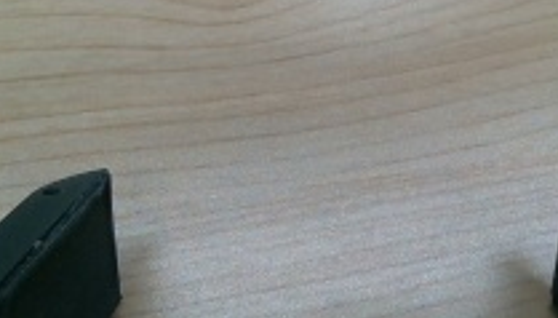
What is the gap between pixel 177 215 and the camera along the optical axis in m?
0.110

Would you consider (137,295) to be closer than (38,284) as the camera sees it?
No

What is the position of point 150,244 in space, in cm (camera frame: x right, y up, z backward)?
(-2.4, -1.6, -10.8)

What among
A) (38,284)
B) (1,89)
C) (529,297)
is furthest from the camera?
(1,89)

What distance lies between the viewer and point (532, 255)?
0.106 metres

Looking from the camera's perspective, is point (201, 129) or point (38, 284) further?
point (201, 129)

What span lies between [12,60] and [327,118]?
2.78 inches

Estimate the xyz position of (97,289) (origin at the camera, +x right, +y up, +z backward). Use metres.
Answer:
(-0.026, -0.019, -0.084)

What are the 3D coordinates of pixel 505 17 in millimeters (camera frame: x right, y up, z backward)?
(52, 33, -134)

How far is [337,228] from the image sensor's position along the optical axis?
109 mm

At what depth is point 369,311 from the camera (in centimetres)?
10.1

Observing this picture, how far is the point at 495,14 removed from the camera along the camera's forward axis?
0.440 feet

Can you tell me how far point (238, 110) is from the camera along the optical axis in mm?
122

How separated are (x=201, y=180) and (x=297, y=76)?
0.032 metres

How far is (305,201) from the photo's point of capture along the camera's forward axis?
11.2cm

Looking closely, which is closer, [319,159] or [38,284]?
[38,284]

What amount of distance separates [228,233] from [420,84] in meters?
0.053

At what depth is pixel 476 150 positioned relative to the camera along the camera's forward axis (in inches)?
4.60

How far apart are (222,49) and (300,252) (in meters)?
0.050

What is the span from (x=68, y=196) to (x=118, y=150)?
3.6cm

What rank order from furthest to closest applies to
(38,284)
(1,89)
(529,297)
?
(1,89), (529,297), (38,284)

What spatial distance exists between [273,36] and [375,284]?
60mm

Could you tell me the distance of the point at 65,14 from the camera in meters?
0.135
